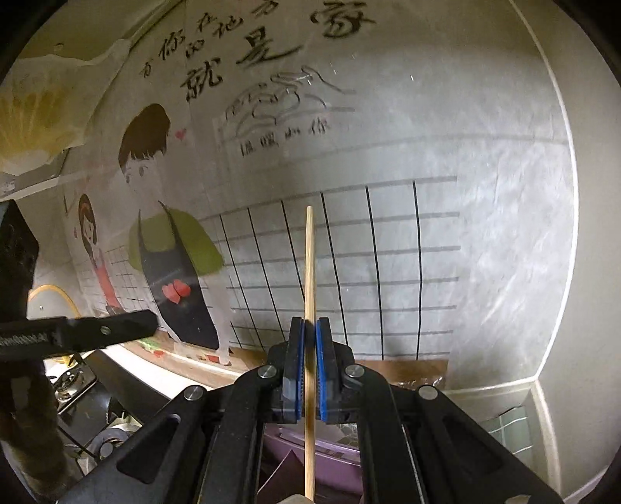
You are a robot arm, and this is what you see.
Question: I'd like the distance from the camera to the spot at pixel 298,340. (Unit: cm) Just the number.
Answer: 10.1

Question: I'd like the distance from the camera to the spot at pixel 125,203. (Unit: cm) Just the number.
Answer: 32.2

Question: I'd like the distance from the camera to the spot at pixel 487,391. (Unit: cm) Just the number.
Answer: 21.0

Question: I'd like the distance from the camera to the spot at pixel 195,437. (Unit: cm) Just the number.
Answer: 4.8

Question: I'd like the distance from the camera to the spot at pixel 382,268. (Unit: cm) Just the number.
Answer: 21.5

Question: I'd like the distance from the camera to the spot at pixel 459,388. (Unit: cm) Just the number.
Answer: 22.8

